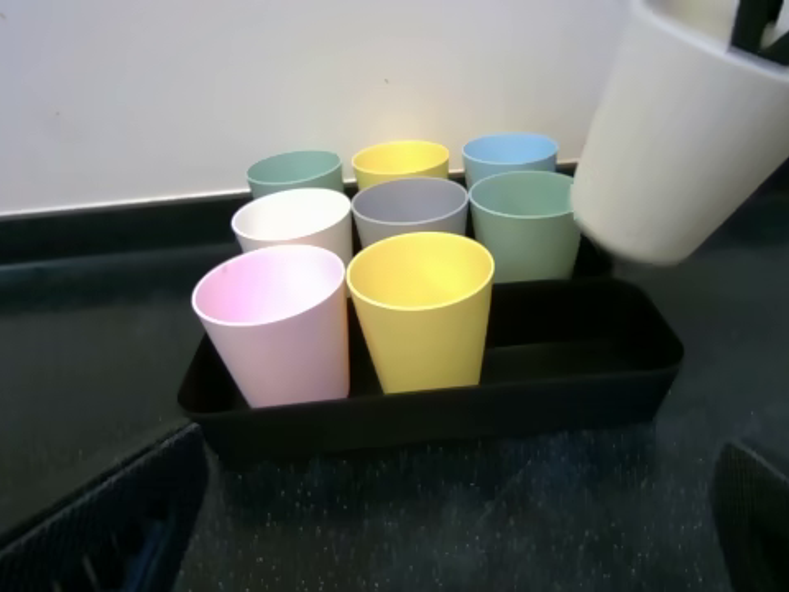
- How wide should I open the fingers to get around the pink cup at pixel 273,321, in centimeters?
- Roughly 6.9 centimeters.
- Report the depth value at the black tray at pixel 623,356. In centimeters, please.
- I'd say 35.2 centimeters.
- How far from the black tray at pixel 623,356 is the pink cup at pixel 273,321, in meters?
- It comes to 0.227 meters.
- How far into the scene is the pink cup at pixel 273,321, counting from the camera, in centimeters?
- Maybe 25.3 centimeters.
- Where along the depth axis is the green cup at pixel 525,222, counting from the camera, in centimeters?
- 34.9 centimeters, roughly.
